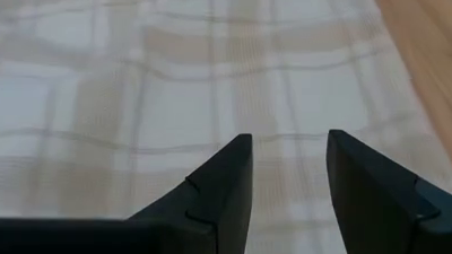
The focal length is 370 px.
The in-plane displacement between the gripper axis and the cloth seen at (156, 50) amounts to 0.07 meters left and 0.00 meters up.
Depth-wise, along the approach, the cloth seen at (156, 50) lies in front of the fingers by 0.12 meters.
